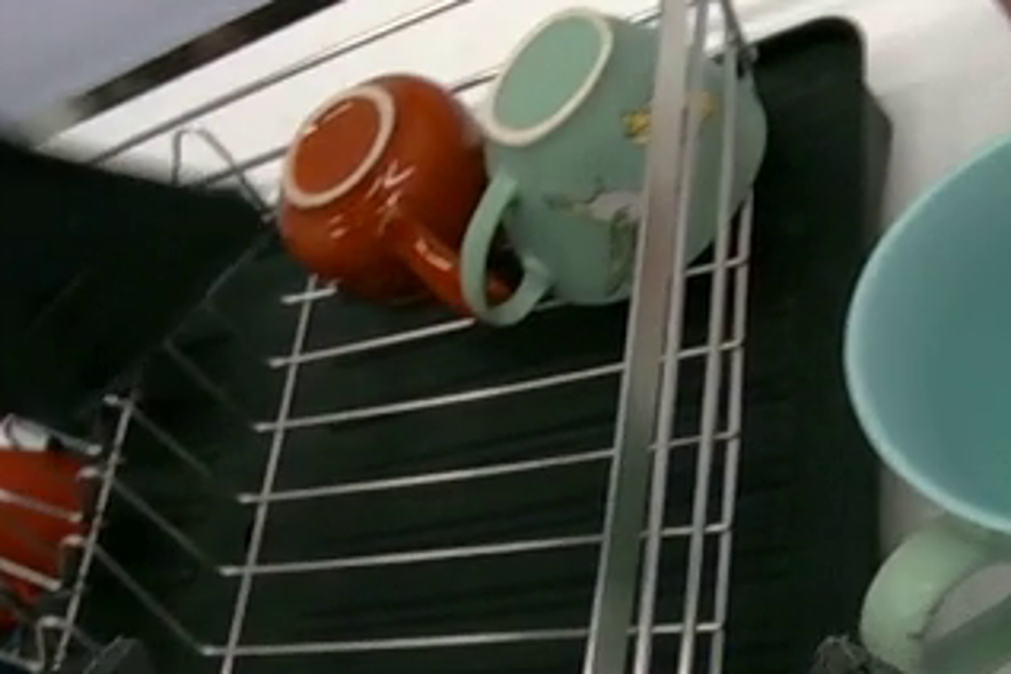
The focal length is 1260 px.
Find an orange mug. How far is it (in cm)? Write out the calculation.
Position in the image: (386, 176)
Opposite edges: (369, 297), (398, 73)
Apparent size = √((398 - 369)² + (297 - 73)²) = 226 px
Actual size ≈ 7.8 cm
Depth = focal length × actual size / apparent size = 1260 × 7.8 / 226 = 43.5 cm
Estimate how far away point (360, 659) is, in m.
0.448
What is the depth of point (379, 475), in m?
0.480
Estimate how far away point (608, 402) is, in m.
0.424
